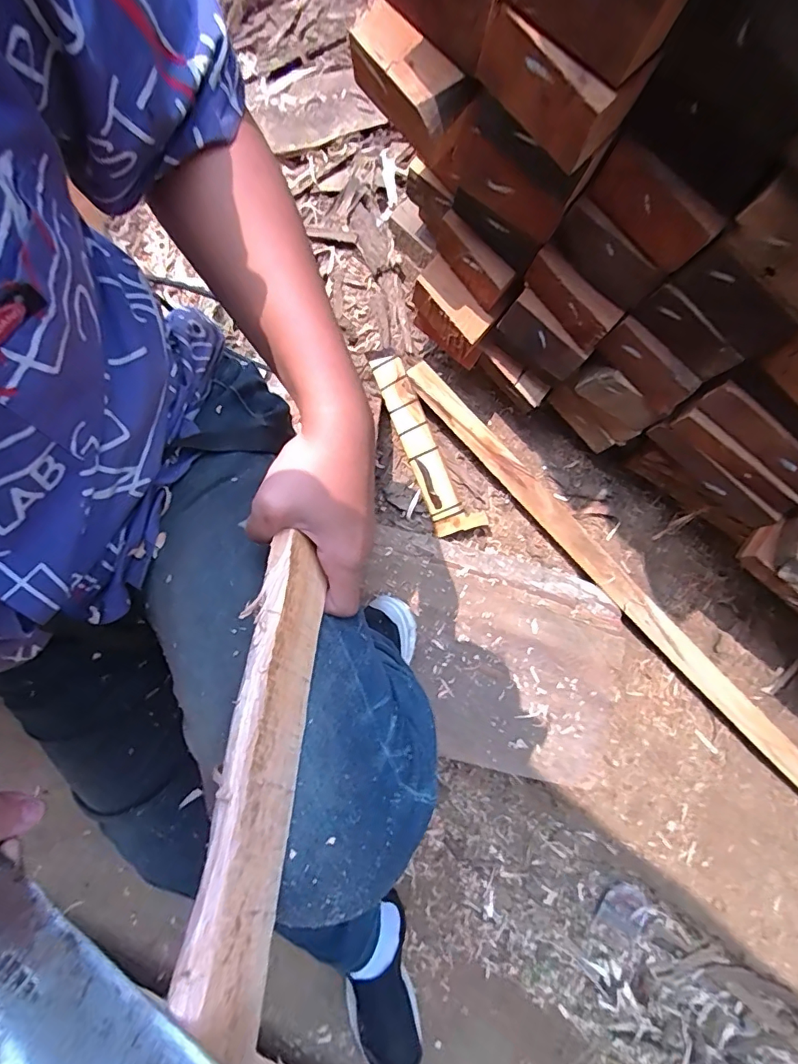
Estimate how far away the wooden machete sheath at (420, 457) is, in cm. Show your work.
Edges: (393, 354), (463, 532)
Real size ~ 33.2 cm
Apparent size = sqrt((463 - 393)**2 + (532 - 354)**2) = 191 px
Focal length ~ 490 px
Distance from the camera = focal length * real size / apparent size = 490 * 33.2 / 191 = 85.2 cm
